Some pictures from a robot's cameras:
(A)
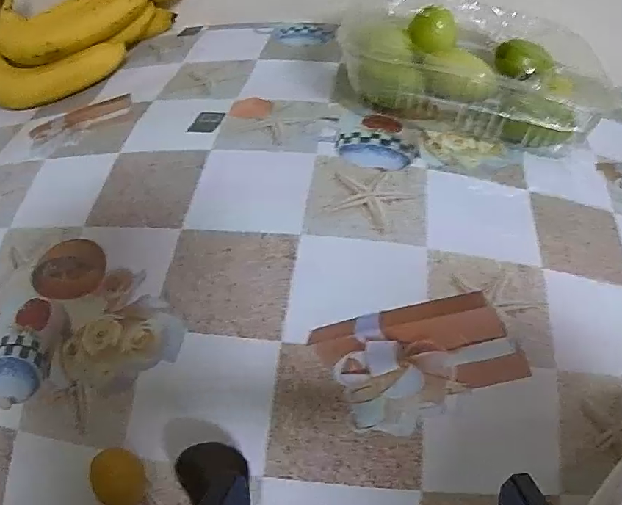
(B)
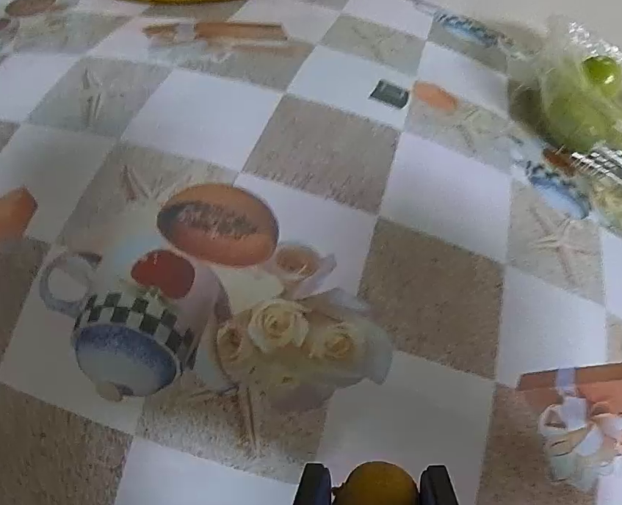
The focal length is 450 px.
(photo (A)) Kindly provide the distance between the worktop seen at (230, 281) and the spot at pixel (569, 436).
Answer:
Looks like 181 mm.
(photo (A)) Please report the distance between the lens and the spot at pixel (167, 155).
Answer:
It's about 282 mm away.
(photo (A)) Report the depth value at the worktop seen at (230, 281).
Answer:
It's about 224 mm away.
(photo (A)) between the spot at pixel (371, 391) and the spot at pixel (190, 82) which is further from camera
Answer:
The spot at pixel (190, 82), by depth.
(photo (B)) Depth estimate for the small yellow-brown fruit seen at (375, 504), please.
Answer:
It's 100 mm away.
